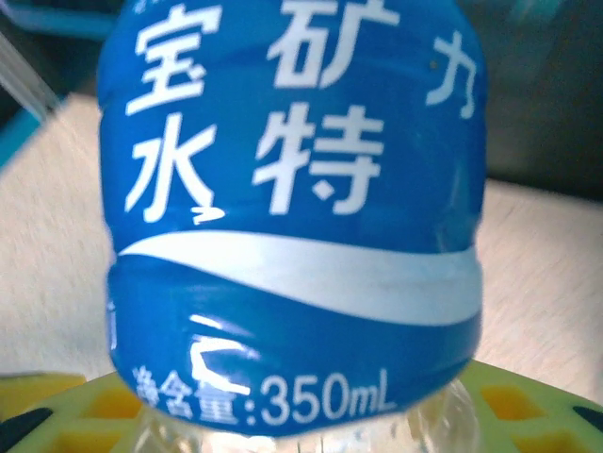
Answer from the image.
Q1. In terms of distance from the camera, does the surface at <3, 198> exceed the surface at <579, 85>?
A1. yes

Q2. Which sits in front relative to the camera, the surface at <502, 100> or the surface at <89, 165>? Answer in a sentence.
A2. The nearer one is the surface at <502, 100>.

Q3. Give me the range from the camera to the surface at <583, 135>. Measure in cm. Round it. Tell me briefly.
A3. Around 38 centimetres.

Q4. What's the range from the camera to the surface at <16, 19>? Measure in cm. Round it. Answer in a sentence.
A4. That's 53 centimetres.

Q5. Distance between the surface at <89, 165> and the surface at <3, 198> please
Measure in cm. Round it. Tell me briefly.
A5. approx 14 centimetres

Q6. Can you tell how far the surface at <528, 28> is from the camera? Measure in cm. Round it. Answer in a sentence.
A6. It's roughly 32 centimetres from the lens.

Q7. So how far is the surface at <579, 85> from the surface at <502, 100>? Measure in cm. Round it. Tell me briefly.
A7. 6 centimetres or so.

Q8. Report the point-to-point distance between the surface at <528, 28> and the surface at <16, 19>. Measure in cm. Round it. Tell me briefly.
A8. Best guess: 66 centimetres.

